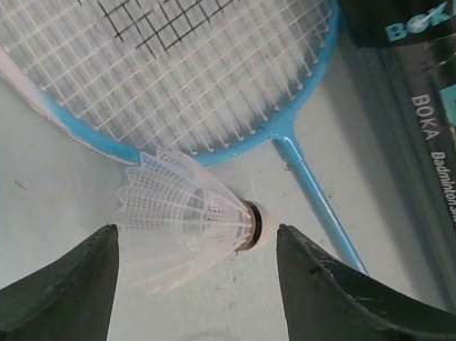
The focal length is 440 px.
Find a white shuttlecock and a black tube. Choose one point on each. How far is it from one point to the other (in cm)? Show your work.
White shuttlecock: at (184, 214), depth ≈ 19.6 cm
Black tube: at (448, 102), depth ≈ 21.4 cm
Gap in the image plane ≈ 14.1 cm
Depth gap = 21.4 - 19.6 = 1.8 cm
Total distance = sqrt(gap in the image plane^2 + depth gap^2) = sqrt(14.1^2 + 1.8^2) = 14.2 cm
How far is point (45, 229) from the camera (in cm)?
19.3
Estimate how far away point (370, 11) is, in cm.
20.5
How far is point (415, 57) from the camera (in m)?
0.206
